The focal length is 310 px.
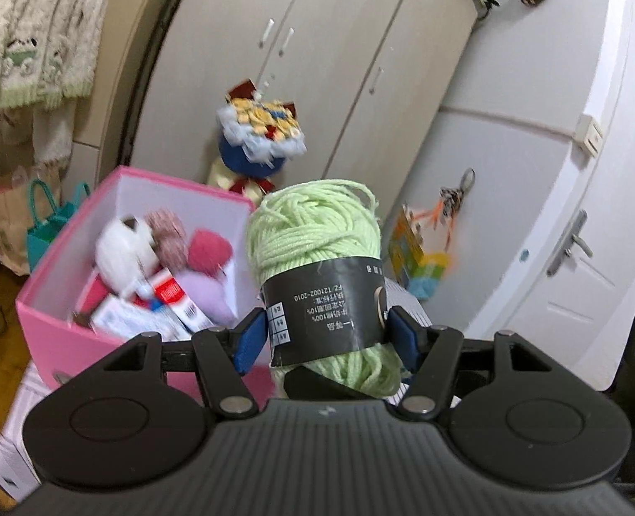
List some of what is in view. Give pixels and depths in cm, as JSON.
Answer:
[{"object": "lever handle", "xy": [572, 243], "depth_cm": 69.0}, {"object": "toy bouquet", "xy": [260, 130], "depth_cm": 74.0}, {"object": "white plush toy", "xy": [122, 247], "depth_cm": 27.7}, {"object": "pink yarn ball", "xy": [209, 251], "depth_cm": 36.0}, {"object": "light green yarn skein", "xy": [317, 231], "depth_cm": 14.0}, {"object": "open pink box", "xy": [72, 342], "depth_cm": 15.5}]

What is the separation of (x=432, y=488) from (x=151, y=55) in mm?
1271

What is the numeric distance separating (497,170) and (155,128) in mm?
1111

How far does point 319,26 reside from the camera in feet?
2.715

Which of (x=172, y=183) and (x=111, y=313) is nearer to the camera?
(x=111, y=313)

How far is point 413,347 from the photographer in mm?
109

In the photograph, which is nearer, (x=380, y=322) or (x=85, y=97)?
(x=380, y=322)

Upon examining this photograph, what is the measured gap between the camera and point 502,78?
81.4cm

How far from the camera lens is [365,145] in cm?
111.7

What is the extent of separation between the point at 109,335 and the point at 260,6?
1.011 m

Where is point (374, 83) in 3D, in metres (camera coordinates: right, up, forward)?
(0.204, 0.629, 0.989)

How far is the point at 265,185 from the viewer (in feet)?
2.940

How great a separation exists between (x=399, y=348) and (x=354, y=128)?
1080 mm

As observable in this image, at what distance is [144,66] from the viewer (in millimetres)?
869

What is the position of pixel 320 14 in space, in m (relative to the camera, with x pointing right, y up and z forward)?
(0.006, 0.808, 0.802)

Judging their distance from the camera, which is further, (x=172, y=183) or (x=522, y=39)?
(x=522, y=39)

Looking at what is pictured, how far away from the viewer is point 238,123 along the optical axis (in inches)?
28.41

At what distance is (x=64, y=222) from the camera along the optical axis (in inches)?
30.77
